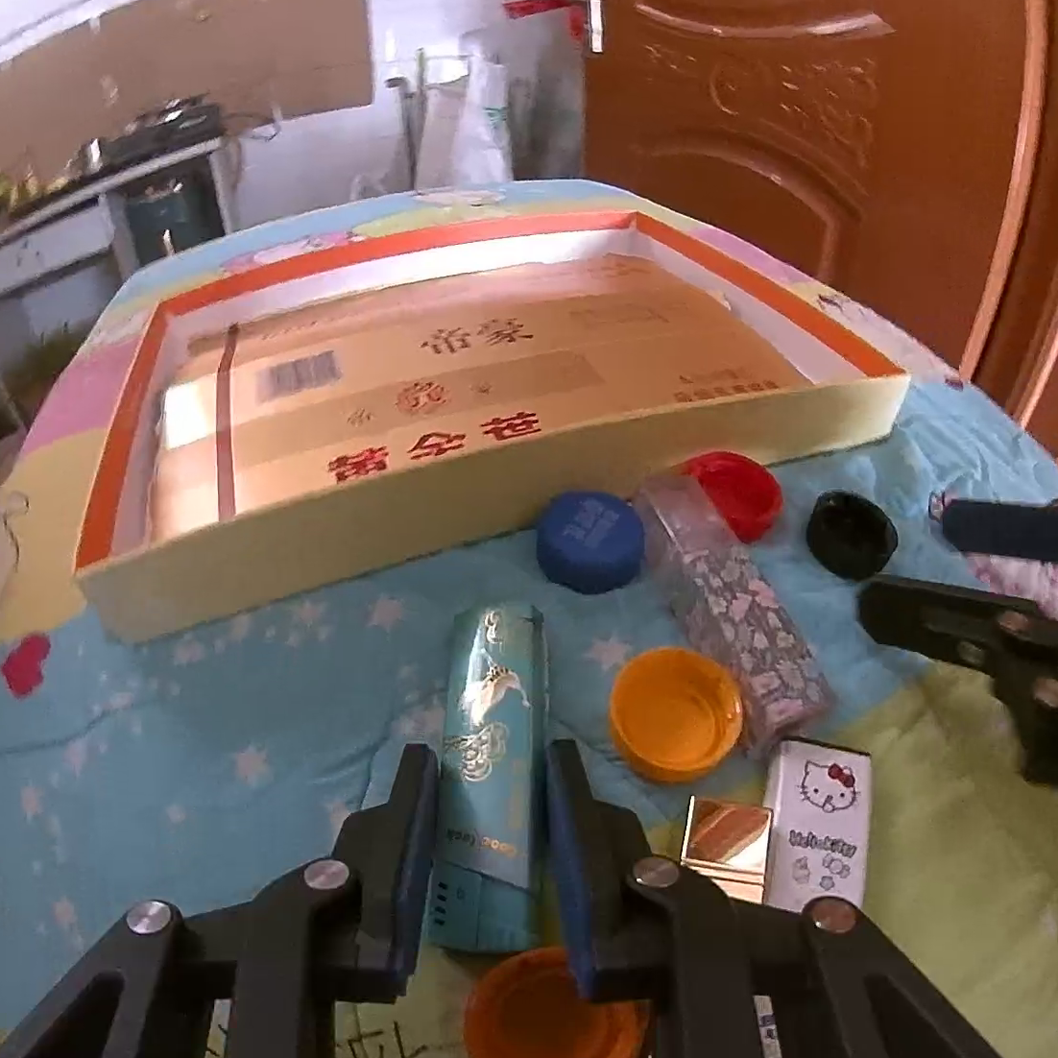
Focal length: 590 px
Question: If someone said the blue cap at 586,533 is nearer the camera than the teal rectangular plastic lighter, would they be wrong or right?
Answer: wrong

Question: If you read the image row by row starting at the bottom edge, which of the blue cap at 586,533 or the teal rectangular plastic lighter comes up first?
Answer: the teal rectangular plastic lighter

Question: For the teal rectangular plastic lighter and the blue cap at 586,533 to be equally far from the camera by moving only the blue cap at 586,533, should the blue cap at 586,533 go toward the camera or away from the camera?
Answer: toward the camera

